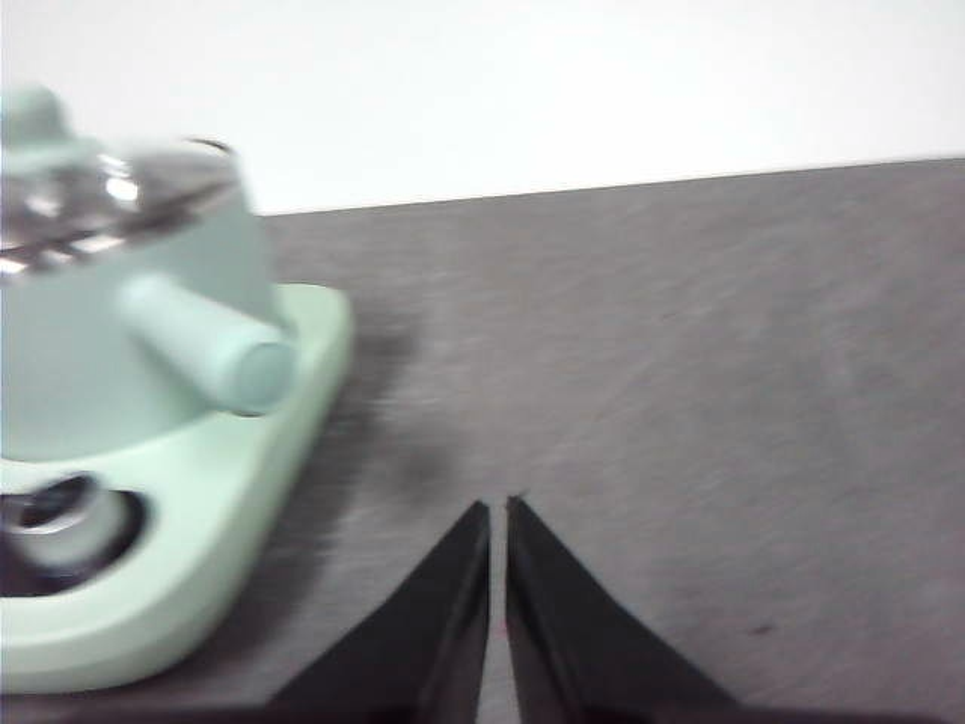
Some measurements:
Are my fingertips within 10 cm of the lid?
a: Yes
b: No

b

